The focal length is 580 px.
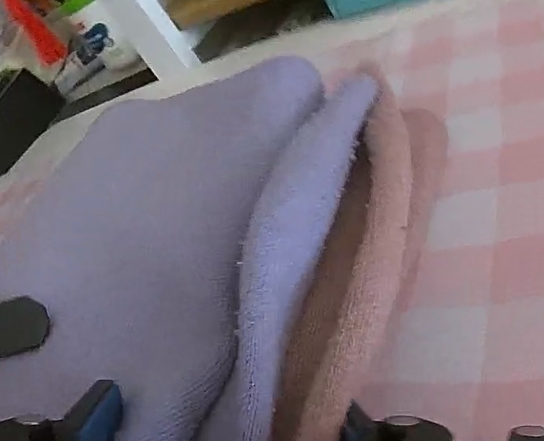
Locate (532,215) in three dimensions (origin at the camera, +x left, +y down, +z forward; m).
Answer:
(-0.088, -0.002, 0.185)

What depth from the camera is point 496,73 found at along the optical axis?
0.842 ft

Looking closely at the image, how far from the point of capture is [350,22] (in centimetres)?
38.7

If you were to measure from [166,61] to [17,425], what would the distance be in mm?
457

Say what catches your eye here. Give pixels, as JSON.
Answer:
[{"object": "cloth", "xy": [170, 203]}]

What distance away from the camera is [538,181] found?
0.638 feet

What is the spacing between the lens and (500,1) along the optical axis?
0.304m

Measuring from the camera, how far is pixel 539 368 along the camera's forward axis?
145 mm

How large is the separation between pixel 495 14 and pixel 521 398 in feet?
0.757

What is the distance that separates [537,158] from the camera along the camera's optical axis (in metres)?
0.203

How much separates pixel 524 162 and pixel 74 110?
0.546m

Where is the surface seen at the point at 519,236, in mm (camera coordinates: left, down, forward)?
(-81, 4, 182)

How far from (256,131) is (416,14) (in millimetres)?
202

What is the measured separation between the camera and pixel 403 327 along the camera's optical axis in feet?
0.592

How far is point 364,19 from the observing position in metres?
0.380
